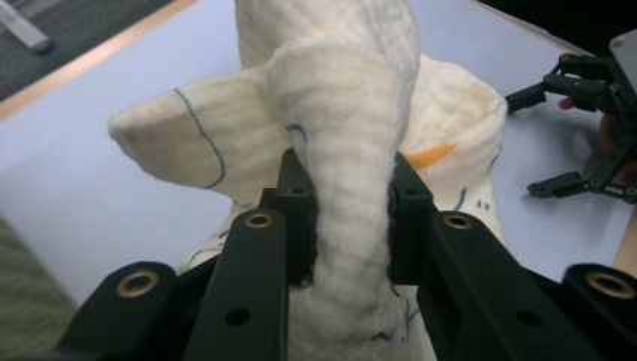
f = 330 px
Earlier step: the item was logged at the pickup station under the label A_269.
Prompt: is the cloth at column 353, row 151 nearer to camera compared to pixel column 202, row 205
Return a boolean.
Response: True

Prompt: Report the depth difference of pixel column 26, row 221 with respect to pixel column 460, row 218. Answer in mm.
Response: 181 millimeters.

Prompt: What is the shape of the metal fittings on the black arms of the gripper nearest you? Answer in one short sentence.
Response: They are round rings with a hole in the middle.

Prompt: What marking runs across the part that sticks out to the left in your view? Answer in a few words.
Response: A thin blue curved line

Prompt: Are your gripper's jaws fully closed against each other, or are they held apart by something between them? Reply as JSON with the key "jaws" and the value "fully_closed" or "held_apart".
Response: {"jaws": "held_apart"}

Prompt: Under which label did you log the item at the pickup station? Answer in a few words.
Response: Label A_269

